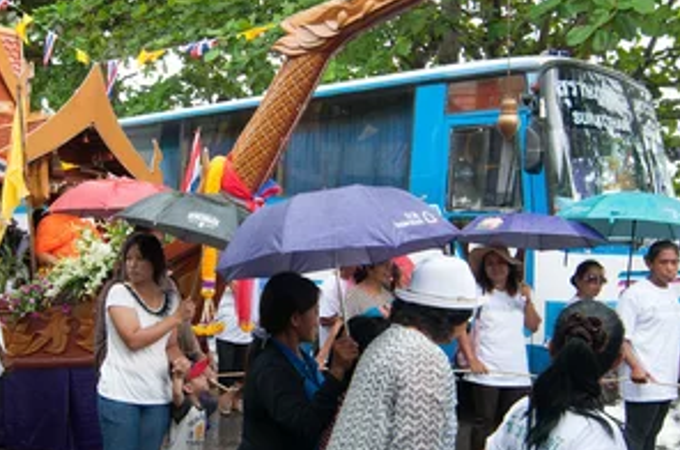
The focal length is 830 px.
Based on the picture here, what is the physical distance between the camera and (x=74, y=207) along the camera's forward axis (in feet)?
16.9

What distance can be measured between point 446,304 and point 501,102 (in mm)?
6263

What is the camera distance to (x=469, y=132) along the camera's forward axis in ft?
28.2

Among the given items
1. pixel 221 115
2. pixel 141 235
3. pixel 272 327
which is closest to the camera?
pixel 272 327

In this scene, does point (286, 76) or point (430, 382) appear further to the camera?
point (286, 76)

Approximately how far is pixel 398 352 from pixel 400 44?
7.31 metres

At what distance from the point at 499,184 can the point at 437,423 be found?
6.20m

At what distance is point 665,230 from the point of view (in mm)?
6676

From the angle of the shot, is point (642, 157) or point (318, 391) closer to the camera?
point (318, 391)

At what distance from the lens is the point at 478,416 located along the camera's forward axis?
240 inches

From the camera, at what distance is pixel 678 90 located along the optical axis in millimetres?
11360

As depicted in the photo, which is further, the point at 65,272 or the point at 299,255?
the point at 65,272

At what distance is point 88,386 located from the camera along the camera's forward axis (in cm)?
600

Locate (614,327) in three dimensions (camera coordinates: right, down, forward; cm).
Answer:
(78, 30, 248)

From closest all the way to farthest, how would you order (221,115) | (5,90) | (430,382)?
(430,382), (5,90), (221,115)

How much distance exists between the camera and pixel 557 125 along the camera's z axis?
8.04 m

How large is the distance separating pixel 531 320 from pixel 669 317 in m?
1.01

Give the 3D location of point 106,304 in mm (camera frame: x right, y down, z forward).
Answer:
(-1173, 399, 4039)

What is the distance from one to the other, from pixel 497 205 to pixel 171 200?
4804 millimetres

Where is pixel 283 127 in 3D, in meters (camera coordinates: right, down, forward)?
(-0.39, -0.66, 5.63)

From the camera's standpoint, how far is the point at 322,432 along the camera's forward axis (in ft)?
9.20

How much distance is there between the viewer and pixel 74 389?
599cm

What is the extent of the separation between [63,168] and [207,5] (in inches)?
139
